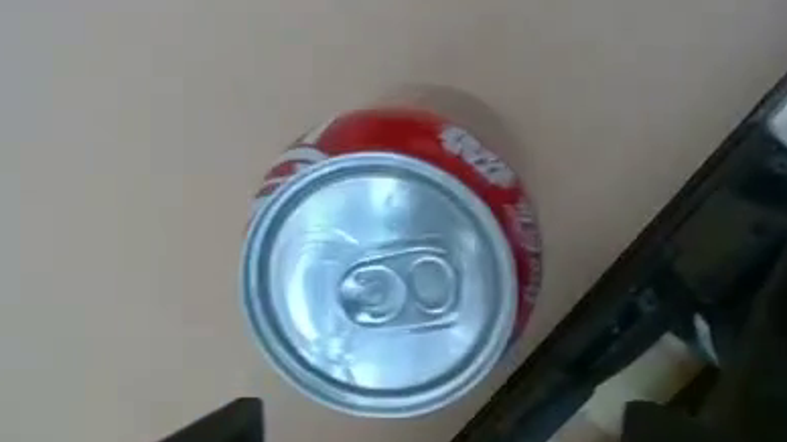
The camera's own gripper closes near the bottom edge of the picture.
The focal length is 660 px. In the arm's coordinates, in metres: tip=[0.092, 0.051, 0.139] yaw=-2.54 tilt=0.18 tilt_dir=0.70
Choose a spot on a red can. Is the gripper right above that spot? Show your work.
Red can: pixel (388, 280)
Spot straight below the gripper: (464, 359)
Error right in the image ≈ -0.015 m
Error up in the image ≈ 0.015 m
Image right, in the arm's axes = (cos(yaw), sin(yaw)) = (cos(-2.54), sin(-2.54)) = (-0.824, -0.566)
Image up, in the arm's axes = (-sin(yaw), cos(yaw)) = (0.566, -0.824)
Move = error right * image right + error up * image up = -0.015 * (-0.824, -0.566) + 0.015 * (0.566, -0.824) = (0.021, -0.004) m
New position = tip + move = (0.092, 0.051) + (0.021, -0.004) = (0.113, 0.047) m
Length of the move = sqrt(0.021^2 + (-0.004)^2) = 0.021 m
Lined up (within 0.02 m)? 0.021 >= 0.02, so no
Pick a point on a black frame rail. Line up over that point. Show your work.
Black frame rail: pixel (581, 394)
Spot straight below the gripper: (464, 359)
Error right in the image ≈ 0.035 m
Error up in the image ≈ -0.048 m
Image right, in the arm's axes = (cos(yaw), sin(yaw)) = (cos(-2.54), sin(-2.54)) = (-0.824, -0.566)
Image up, in the arm's axes = (-sin(yaw), cos(yaw)) = (0.566, -0.824)
Move = error right * image right + error up * image up = 0.035 * (-0.824, -0.566) + (-0.048) * (0.566, -0.824) = (-0.056, 0.020) m
New position = tip + move = (0.092, 0.051) + (-0.056, 0.020) = (0.036, 0.071) m
Length of the move = sqrt((-0.056)^2 + 0.020^2) = 0.059 m
Lined up before the move (within 0.02 m)? 0.059 >= 0.02, so no
